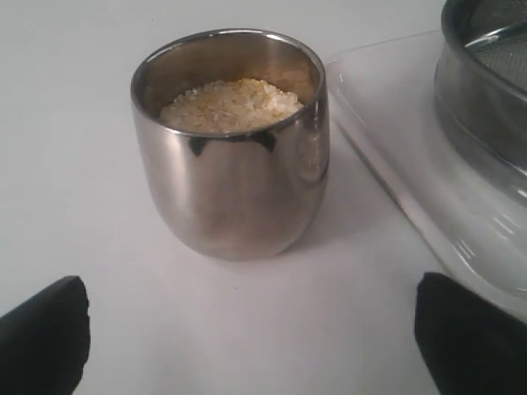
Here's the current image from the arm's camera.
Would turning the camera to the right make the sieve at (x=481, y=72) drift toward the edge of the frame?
No
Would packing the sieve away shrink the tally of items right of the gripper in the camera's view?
Yes
